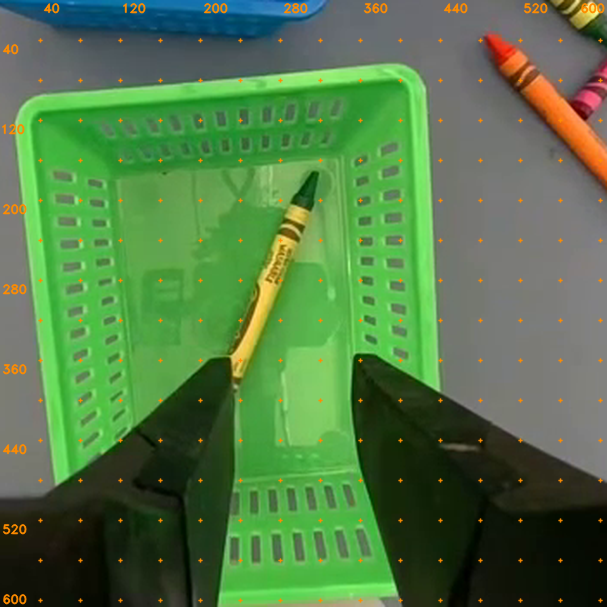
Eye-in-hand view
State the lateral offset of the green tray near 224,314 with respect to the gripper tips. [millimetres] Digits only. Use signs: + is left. 16
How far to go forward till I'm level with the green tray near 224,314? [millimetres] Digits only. 102
